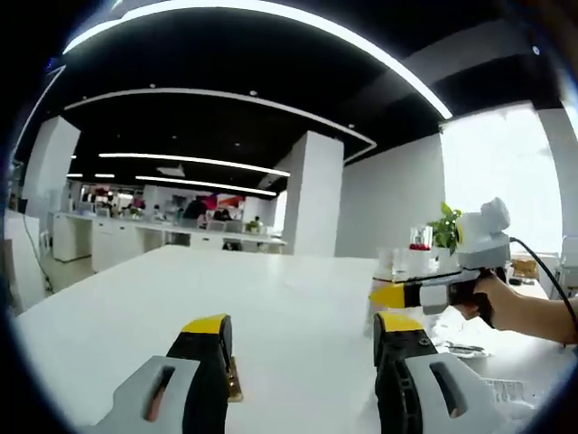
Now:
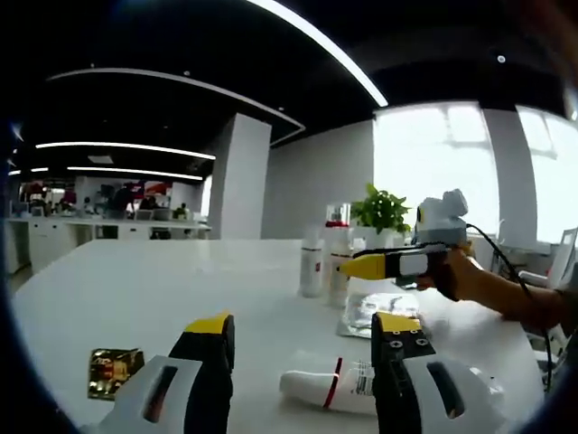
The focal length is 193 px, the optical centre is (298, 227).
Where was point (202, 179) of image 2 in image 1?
[276, 194]
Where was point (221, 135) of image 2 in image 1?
[294, 152]
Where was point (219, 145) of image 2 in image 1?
[293, 162]
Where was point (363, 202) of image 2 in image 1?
[438, 223]
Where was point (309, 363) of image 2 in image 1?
hidden
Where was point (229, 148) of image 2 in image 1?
[303, 165]
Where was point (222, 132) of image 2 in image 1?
[295, 149]
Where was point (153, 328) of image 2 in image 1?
[242, 337]
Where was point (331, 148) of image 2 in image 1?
[403, 165]
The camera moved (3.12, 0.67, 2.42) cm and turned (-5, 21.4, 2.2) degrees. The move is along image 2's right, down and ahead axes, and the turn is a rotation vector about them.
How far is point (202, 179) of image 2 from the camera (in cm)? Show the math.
Match in image 1: (276, 194)
Lens distortion: too large to triangulate
Estimated depth ≈ 469.9 cm
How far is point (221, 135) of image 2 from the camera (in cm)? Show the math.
Match in image 1: (294, 152)
Lens distortion: too large to triangulate
Estimated depth ≈ 286.9 cm
